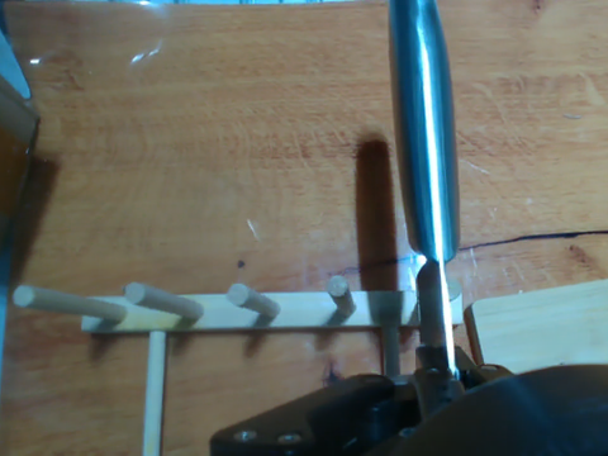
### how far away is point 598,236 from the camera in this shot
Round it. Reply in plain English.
33 centimetres from the camera.

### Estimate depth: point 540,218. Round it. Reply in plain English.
That's 34 centimetres.

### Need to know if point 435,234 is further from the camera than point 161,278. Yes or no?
No

